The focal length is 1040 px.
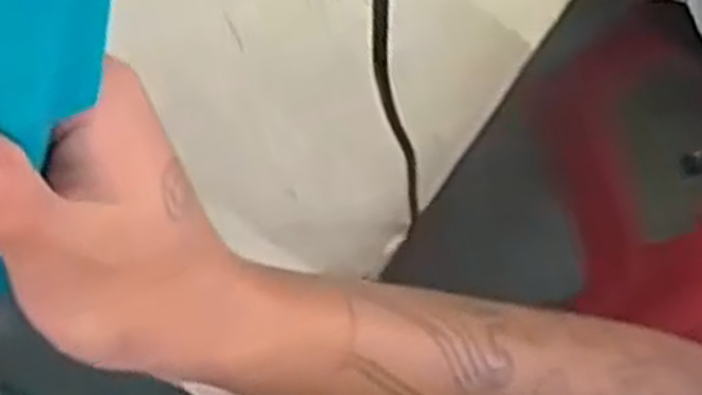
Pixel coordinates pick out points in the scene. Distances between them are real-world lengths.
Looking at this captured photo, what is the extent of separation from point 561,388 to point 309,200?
0.562 feet

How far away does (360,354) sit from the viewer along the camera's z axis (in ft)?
1.123

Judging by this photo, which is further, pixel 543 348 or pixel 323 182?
pixel 323 182

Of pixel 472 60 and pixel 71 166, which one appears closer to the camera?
pixel 71 166

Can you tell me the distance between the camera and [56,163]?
27.2 centimetres

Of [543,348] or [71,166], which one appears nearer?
[71,166]

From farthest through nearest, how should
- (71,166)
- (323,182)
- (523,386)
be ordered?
(323,182) → (523,386) → (71,166)

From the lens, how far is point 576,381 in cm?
38.9

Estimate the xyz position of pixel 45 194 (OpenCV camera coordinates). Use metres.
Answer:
(-0.074, -0.001, 0.246)

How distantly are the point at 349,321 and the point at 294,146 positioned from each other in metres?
0.196

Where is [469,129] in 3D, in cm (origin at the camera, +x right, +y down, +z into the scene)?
(5.9, -3.5, 54.3)

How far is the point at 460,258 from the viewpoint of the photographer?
1120 mm

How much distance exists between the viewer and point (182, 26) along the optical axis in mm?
528

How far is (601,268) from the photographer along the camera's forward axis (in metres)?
1.106

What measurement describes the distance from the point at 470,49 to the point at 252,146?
0.125 metres

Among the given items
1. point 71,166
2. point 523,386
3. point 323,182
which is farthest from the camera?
point 323,182

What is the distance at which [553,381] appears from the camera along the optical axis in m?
0.384

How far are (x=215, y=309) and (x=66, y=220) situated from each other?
0.067 metres

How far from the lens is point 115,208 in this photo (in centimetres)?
26.2

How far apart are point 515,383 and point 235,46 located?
0.787 feet

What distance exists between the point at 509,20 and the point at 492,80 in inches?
1.31

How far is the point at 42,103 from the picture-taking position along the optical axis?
240 mm

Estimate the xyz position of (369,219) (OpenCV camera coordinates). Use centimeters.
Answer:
(0.8, 1.0, 51.4)
